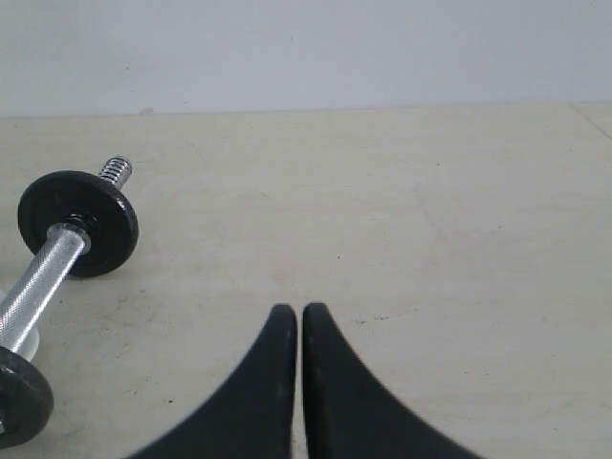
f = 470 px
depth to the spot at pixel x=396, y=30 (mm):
609
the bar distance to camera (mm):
315
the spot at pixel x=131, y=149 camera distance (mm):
590
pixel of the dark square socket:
not in view
